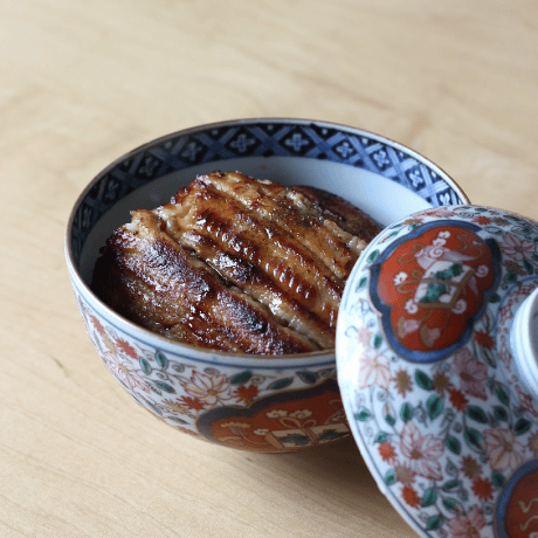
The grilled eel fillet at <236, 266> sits 39 centimeters from the camera.
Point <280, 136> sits 46 centimeters from the camera.
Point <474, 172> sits 56 centimeters from the camera.
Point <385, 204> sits 46 centimeters from the camera.
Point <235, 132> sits 46 centimeters from the camera.
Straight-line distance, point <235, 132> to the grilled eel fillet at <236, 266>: 9 centimeters.
